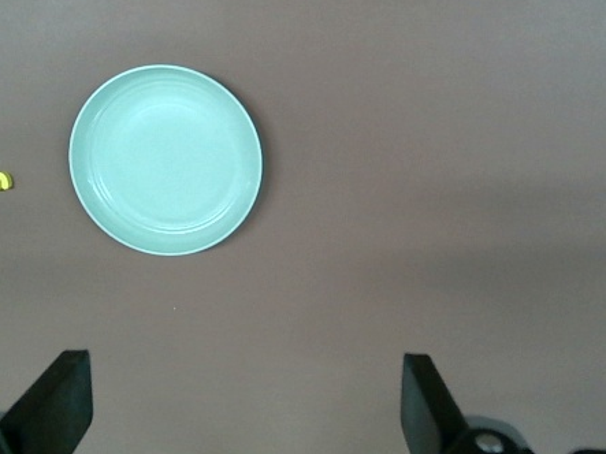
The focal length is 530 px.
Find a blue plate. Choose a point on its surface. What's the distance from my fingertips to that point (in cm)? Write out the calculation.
Where the fingertips would meet: pixel (251, 365), depth ≈ 16.4 cm
Blue plate: pixel (166, 151), depth ≈ 56.2 cm
Ahead = object depth - fingertip depth = 56.2 - 16.4 = 39.8 cm
Right of the fingertips ≈ -11.7 cm
Down from the fingertips ≈ -8.3 cm
Total distance = sqrt(ahead^2 + right^2 + down^2) = sqrt(39.8^2 + (-11.7)^2 + (-8.3)^2) = 42.3 cm
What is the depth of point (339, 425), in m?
0.626
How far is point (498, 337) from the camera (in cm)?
59.9
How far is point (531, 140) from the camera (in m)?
0.556
